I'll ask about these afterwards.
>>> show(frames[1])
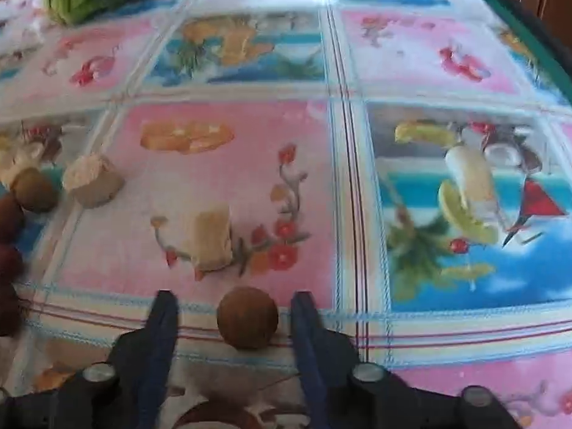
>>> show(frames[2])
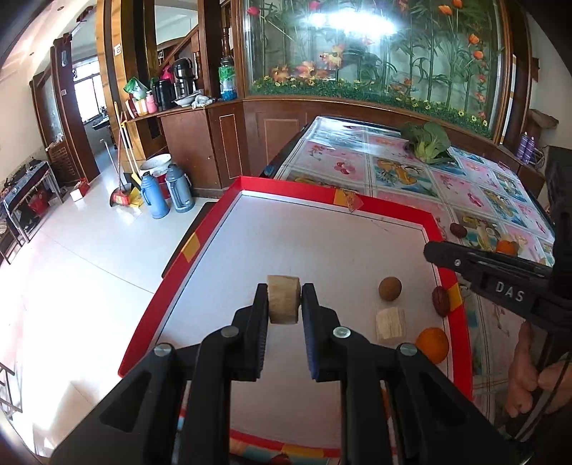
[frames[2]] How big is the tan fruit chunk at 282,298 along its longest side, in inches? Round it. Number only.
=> 1
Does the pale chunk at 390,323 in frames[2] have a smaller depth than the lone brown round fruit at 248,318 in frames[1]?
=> No.
